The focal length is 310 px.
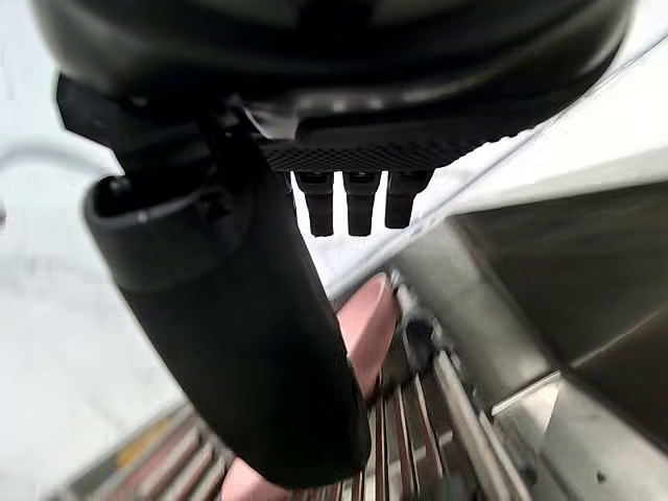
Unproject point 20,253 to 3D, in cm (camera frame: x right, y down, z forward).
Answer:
(-56.8, -0.6, 55.8)

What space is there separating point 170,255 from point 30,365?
802 mm

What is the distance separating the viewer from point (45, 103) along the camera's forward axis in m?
0.513

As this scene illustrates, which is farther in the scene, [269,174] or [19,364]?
[19,364]

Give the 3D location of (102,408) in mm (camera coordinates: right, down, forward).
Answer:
(-438, 283, 587)

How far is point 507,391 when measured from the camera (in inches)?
13.08

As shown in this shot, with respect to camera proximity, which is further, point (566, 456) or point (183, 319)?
point (566, 456)

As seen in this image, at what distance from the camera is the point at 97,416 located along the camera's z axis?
0.591 meters

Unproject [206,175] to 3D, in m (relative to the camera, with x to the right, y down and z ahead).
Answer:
(-0.022, -0.013, 0.051)

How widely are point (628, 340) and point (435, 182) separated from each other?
28.6cm

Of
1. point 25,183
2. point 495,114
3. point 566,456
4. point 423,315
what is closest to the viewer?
point 495,114

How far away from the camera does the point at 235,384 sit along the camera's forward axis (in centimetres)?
6.6

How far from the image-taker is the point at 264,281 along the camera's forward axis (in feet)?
0.195

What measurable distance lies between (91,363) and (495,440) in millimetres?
698

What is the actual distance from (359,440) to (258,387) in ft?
0.116

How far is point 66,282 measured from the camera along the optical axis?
55.7cm

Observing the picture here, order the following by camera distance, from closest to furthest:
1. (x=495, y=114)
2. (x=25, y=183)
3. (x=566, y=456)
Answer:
1. (x=495, y=114)
2. (x=566, y=456)
3. (x=25, y=183)

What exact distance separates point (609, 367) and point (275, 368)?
0.353 meters

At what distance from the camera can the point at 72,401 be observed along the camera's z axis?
23.35 inches

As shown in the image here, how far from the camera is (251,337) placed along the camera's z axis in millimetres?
62

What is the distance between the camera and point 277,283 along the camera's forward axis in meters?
0.061

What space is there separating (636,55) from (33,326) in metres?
1.056

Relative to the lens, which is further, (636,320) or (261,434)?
(636,320)
